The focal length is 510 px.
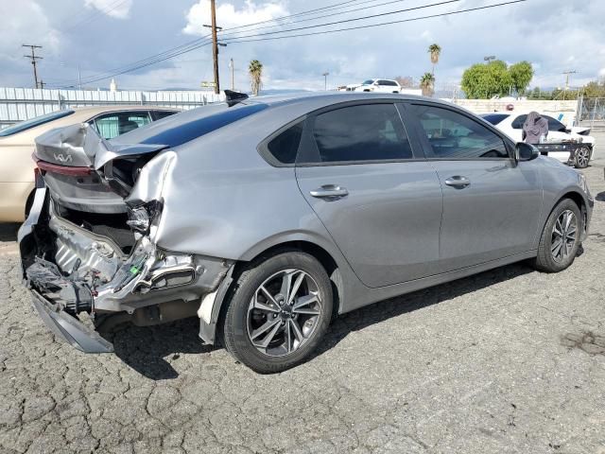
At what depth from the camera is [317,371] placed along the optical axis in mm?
3186

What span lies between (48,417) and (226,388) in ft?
3.10

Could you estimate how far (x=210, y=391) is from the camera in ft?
9.71

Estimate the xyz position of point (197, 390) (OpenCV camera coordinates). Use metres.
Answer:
(-0.62, 0.95, 2.97)

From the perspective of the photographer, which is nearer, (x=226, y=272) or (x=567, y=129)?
(x=226, y=272)

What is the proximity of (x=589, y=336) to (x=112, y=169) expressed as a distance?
132 inches

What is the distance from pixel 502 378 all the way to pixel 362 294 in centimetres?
100

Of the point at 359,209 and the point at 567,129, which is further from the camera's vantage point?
the point at 567,129

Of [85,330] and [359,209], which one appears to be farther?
[359,209]

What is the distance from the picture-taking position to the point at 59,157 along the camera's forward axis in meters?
3.17

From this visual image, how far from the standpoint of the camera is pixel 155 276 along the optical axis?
2.62 metres

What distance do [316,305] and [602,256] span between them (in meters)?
3.87

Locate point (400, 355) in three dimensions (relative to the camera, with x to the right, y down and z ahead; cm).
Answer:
(65, 85, 337)

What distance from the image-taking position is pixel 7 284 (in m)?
4.73

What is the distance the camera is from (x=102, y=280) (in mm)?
2816

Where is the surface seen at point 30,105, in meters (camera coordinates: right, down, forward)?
(-7.98, -3.57, 14.94)

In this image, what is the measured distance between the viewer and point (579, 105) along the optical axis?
3122 cm

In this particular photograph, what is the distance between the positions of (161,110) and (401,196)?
15.1 feet

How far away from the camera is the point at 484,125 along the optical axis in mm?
4250

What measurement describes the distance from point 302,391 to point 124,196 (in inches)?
59.7

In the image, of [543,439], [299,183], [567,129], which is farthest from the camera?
[567,129]

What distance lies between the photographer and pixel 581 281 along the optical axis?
4.73 metres

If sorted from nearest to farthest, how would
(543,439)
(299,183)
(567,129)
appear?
(543,439) → (299,183) → (567,129)
